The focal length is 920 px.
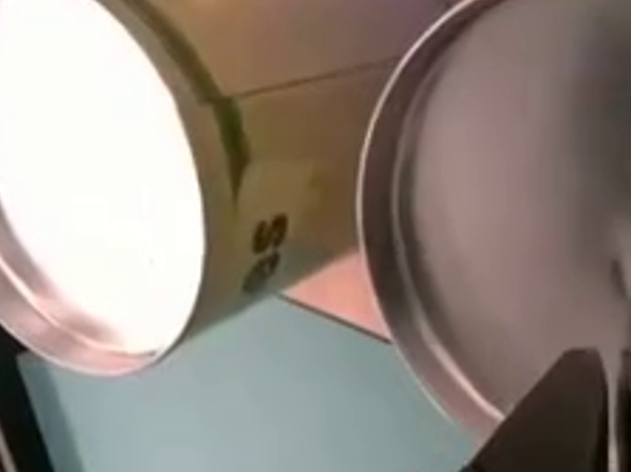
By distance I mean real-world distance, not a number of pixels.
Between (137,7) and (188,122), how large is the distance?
2.1 centimetres

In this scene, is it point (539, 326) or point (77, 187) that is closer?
point (539, 326)

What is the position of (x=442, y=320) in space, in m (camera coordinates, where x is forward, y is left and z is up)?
(0.134, -0.019, -0.012)

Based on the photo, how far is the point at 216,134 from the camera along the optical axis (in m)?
0.142

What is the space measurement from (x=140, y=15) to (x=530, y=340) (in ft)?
0.246

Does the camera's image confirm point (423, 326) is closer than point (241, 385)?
Yes

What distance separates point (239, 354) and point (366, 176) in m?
0.235

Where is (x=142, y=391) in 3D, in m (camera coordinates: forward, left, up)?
(0.399, 0.067, -0.063)

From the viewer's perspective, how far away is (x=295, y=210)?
0.158 m

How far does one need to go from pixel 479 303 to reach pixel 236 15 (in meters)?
0.064

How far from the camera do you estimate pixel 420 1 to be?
19.6 centimetres

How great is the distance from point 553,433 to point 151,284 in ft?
0.294

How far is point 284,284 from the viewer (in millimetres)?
170

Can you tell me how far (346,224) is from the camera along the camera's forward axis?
6.83 inches

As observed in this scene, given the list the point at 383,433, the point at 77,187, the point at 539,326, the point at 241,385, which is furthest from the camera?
the point at 241,385

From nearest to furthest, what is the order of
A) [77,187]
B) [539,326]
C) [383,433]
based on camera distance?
[539,326] < [77,187] < [383,433]

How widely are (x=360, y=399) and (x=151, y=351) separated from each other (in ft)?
0.588

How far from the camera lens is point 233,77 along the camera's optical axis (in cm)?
14.8

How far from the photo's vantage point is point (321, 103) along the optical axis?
160 mm

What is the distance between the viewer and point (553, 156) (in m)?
0.118

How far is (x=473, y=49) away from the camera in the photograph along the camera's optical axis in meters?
0.119

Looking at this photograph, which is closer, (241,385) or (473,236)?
(473,236)

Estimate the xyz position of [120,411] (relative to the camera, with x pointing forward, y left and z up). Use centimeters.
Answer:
(41.2, 7.8, -7.3)
